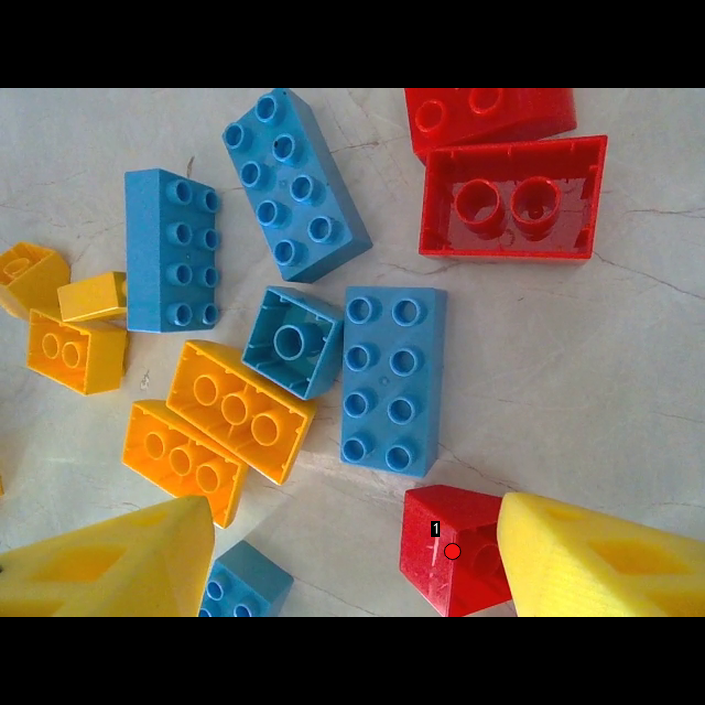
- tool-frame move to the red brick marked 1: 3.1 cm to the right, 4.1 cm down and 2.5 cm forward
